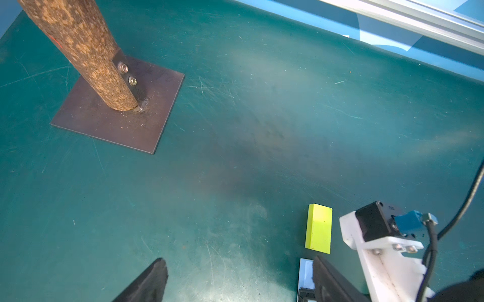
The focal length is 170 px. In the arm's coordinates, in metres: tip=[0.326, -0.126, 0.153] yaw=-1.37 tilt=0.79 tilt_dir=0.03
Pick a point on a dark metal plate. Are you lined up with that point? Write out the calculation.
Dark metal plate: at (133, 128)
Going straight down, the gripper lands at: (222, 234)
Error right in the image ≈ -0.133 m
Error up in the image ≈ 0.137 m
Image right, in the arm's axes = (cos(yaw), sin(yaw)) = (cos(-1.37), sin(-1.37)) = (0.199, -0.980)
Image up, in the arm's axes = (-sin(yaw), cos(yaw)) = (0.980, 0.199)
Move = error right · image right + error up · image up = -0.133 · (0.199, -0.980) + 0.137 · (0.980, 0.199) = (0.108, 0.158) m
Target = tip + move = (0.326, -0.126) + (0.108, 0.158) = (0.434, 0.032) m
Distance to move = √(0.108² + 0.158²) = 0.191 m
Lined up (within 0.02 m)? 0.191 ≥ 0.02, so no
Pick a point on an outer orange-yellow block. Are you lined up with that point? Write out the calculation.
Outer orange-yellow block: at (320, 214)
Going straight down, the gripper lands at: (222, 234)
Error right in the image ≈ 0.136 m
Error up in the image ≈ 0.023 m
Image right, in the arm's axes = (cos(yaw), sin(yaw)) = (cos(-1.37), sin(-1.37)) = (0.199, -0.980)
Image up, in the arm's axes = (-sin(yaw), cos(yaw)) = (0.980, 0.199)
Move = error right · image right + error up · image up = 0.136 · (0.199, -0.980) + 0.023 · (0.980, 0.199) = (0.050, -0.129) m
Target = tip + move = (0.326, -0.126) + (0.050, -0.129) = (0.376, -0.255) m
Distance to move = √(0.050² + (-0.129)²) = 0.138 m
Lined up (within 0.02 m)? 0.138 ≥ 0.02, so no
